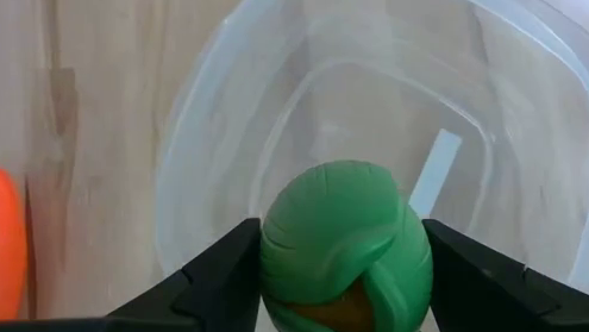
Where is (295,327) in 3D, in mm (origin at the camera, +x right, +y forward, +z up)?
(0, 82, -34)

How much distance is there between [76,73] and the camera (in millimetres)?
183

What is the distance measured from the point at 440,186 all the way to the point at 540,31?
0.342 feet

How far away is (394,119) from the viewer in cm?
19.0

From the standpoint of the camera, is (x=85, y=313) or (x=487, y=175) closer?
(x=85, y=313)

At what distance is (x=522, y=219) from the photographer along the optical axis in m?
0.188

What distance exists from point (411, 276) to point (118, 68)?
0.539 ft

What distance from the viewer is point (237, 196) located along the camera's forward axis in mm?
180

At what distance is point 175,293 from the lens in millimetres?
65

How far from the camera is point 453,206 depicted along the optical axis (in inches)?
7.35

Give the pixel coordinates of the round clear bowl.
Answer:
[412,39]

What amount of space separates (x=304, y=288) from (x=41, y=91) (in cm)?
16.5

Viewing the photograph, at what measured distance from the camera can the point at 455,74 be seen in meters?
0.196

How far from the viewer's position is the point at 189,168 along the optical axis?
0.180m

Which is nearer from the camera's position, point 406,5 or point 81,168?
point 81,168

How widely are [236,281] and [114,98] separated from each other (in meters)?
0.140

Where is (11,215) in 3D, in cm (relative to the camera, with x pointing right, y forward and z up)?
(-10.9, 15.3, -1.9)
